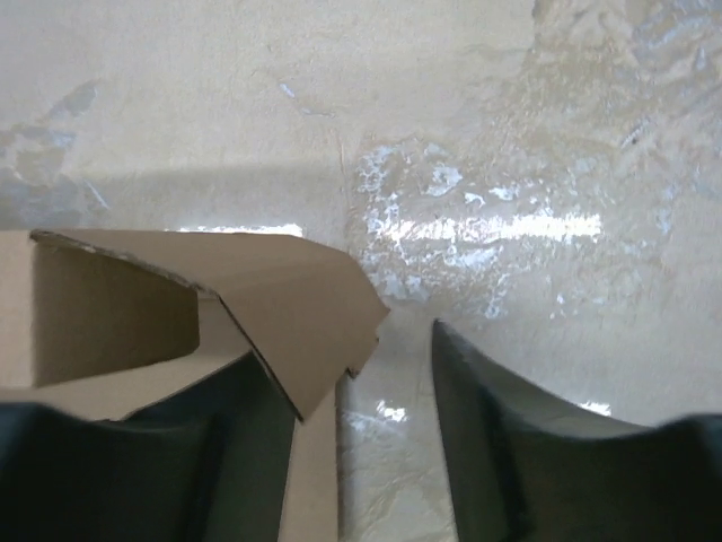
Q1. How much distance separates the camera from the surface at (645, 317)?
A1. The surface at (645, 317) sits about 7.4 in away.

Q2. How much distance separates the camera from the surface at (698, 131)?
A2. The surface at (698, 131) sits about 7.3 in away.

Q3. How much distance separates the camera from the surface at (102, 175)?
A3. The surface at (102, 175) sits about 9.0 in away.

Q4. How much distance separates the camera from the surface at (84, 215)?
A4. The surface at (84, 215) sits about 9.1 in away.

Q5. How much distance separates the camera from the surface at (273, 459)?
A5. The surface at (273, 459) sits about 4.0 in away.

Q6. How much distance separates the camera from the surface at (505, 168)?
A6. The surface at (505, 168) sits about 7.8 in away.

